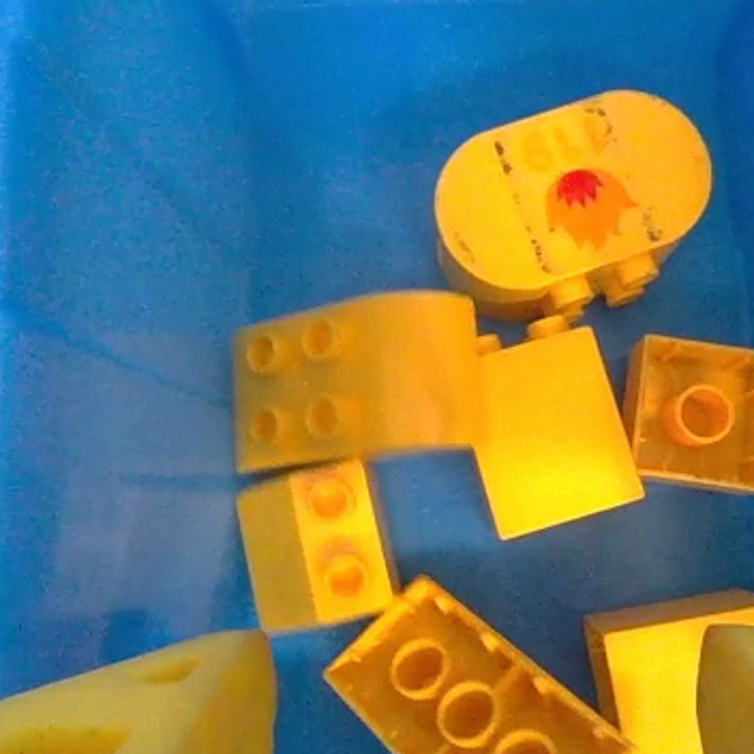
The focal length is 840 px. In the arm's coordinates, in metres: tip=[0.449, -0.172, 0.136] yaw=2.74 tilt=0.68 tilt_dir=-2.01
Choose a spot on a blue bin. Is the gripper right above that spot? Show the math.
Blue bin: at (225, 52)
Going straight down, the gripper lands at: (471, 619)
Error right in the image ~ -0.061 m
Error up in the image ~ 0.133 m
Image right, in the arm's axes = (cos(yaw), sin(yaw)) = (cos(2.74), sin(2.74)) = (-0.920, 0.391)
Image up, in the arm's axes = (-sin(yaw), cos(yaw)) = (-0.391, -0.920)
Move = error right * image right + error up * image up = -0.061 * (-0.920, 0.391) + 0.133 * (-0.391, -0.920) = (0.004, -0.146) m
New position = tip + move = (0.449, -0.172) + (0.004, -0.146) = (0.453, -0.318) m
Length of the move = sqrt(0.004**2 + (-0.146)**2) = 0.146 m
Lined up (within 0.02 m)? 0.146 >= 0.02, so no
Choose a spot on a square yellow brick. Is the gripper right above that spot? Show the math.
Square yellow brick: at (320, 562)
Going straight down, the gripper lands at: (471, 619)
Error right in the image ~ -0.032 m
Error up in the image ~ 0.011 m
Image right, in the arm's axes = (cos(yaw), sin(yaw)) = (cos(2.74), sin(2.74)) = (-0.920, 0.391)
Image up, in the arm's axes = (-sin(yaw), cos(yaw)) = (-0.391, -0.920)
Move = error right * image right + error up * image up = -0.032 * (-0.920, 0.391) + 0.011 * (-0.391, -0.920) = (0.025, -0.023) m
New position = tip + move = (0.449, -0.172) + (0.025, -0.023) = (0.474, -0.195) m
Length of the move = sqrt(0.025**2 + (-0.023)**2) = 0.034 m
Lined up (within 0.02 m)? 0.034 >= 0.02, so no
